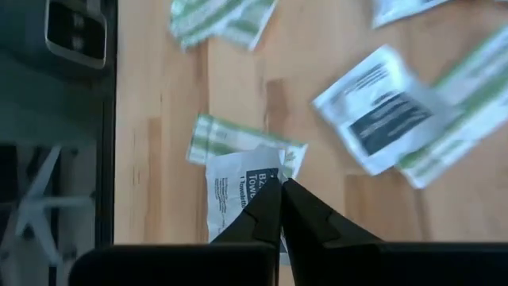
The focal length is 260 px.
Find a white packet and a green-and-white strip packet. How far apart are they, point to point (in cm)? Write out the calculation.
White packet: pixel (386, 114), depth: about 13.7 cm
Green-and-white strip packet: pixel (473, 87), depth: about 12.4 cm
Gap across the image: about 3.8 cm
Depth gap = 13.7 - 12.4 = 1.3 cm
Total distance = sqrt(gap across the image^2 + depth gap^2) = sqrt(3.8^2 + 1.3^2) = 4.0 cm
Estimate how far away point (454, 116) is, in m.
0.126
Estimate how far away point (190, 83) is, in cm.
19.1
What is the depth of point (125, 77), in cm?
21.8
